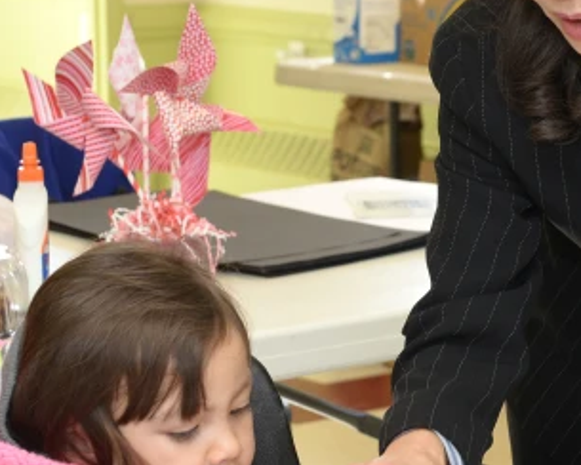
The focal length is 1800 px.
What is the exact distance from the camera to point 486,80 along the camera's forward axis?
5.36 ft

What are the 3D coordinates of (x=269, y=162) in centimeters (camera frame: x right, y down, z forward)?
(-7, -23, 608)

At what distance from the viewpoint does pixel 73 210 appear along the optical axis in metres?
2.71

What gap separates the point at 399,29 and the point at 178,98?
264cm

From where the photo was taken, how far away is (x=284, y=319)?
2.15m

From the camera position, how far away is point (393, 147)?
4.75 metres

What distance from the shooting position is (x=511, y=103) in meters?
1.61

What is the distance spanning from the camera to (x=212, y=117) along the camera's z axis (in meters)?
2.11

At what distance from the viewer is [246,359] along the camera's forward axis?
1531mm

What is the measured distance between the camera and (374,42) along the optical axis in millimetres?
4669

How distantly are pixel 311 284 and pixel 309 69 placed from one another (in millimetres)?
2407

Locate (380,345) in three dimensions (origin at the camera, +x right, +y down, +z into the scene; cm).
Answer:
(11, 14, 218)

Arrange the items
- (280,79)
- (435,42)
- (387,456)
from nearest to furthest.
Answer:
1. (387,456)
2. (435,42)
3. (280,79)

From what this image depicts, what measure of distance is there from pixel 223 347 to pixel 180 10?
4840mm

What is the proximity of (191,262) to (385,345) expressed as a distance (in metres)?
0.60

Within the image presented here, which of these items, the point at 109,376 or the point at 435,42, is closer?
the point at 109,376

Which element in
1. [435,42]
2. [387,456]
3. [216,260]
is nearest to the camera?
[387,456]

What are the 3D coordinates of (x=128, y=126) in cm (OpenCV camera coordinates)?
(-19, -12, 211)

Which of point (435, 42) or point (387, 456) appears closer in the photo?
point (387, 456)

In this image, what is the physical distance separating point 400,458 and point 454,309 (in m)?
0.19

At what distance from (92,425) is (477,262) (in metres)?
0.38

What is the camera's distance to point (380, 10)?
465cm

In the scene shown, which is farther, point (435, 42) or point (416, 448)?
point (435, 42)
